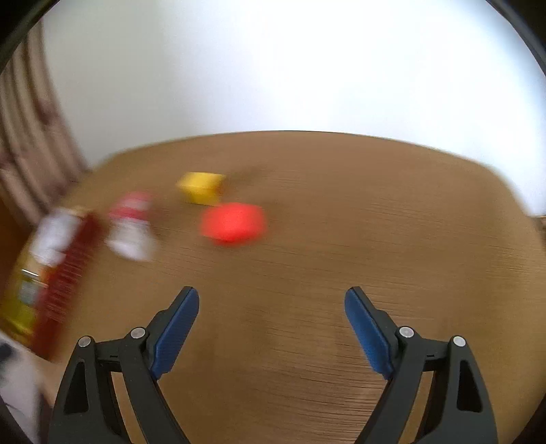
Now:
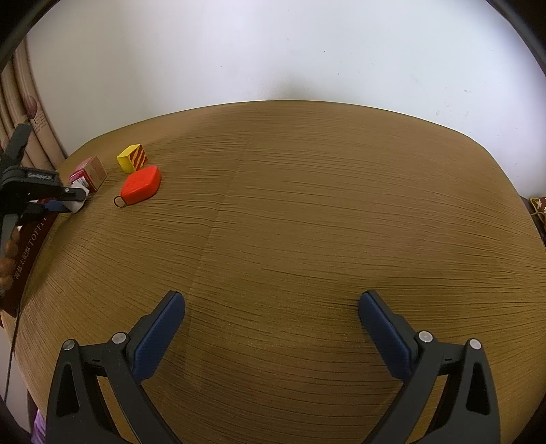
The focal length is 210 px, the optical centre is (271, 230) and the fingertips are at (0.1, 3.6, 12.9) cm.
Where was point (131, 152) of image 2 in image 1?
[216, 184]
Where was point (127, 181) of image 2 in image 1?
[214, 219]
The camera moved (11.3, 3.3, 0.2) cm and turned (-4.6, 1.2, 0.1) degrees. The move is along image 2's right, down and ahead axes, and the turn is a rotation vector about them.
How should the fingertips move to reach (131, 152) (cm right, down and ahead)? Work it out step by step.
Same point in image 1: (216, 184)
Lens distortion: too large to triangulate
Estimated depth ≈ 22.1 cm
Right of the camera ≈ -18.7 cm
Down from the camera ≈ -10.5 cm
Offset = (right, down, depth) - fingertips = (-18.7, -10.5, 22.1) - (0.1, 3.6, 12.9) = (-18.8, -14.1, 9.2) cm
Between the fingers? no
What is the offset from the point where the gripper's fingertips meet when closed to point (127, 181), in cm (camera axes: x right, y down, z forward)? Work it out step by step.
Same point in image 1: (214, 219)
Lens distortion: too large to triangulate
Estimated depth ≈ 19.8 cm
Right of the camera ≈ -16.7 cm
Down from the camera ≈ -5.7 cm
Offset = (right, down, depth) - fingertips = (-16.7, -5.7, 19.8) - (0.1, 3.6, 12.9) = (-16.8, -9.3, 6.9) cm
Between the fingers? no
